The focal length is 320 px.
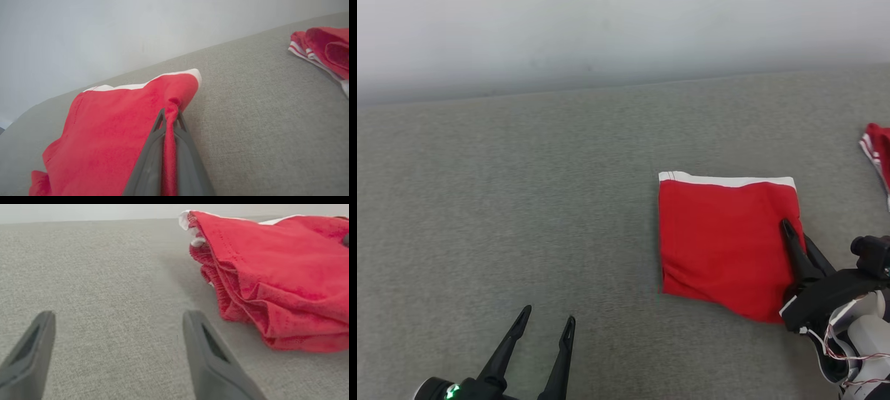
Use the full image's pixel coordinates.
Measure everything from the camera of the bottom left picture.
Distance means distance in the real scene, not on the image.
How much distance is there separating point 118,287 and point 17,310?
0.082 meters

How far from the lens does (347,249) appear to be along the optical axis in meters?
0.282

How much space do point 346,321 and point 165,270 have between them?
0.143 metres

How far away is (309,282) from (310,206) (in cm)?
67.9

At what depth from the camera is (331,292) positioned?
228 mm

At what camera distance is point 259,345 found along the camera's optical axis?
0.237 m

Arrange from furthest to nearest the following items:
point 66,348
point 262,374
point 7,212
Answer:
1. point 7,212
2. point 262,374
3. point 66,348

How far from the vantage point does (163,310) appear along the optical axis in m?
0.240

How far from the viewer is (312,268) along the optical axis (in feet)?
0.791

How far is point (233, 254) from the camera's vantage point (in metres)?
0.245

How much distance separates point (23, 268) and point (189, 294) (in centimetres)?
13.7

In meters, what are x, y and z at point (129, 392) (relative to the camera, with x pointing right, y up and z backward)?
(-0.024, -0.049, -0.174)

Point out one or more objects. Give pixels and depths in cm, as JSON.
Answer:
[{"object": "garment", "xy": [305, 279], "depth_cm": 23.3}]

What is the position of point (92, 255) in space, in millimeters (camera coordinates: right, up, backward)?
(-76, 44, -290)

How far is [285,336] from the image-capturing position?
0.718 feet

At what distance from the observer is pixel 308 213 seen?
33.23 inches

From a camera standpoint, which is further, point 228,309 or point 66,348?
point 228,309

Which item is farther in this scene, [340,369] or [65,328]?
[340,369]
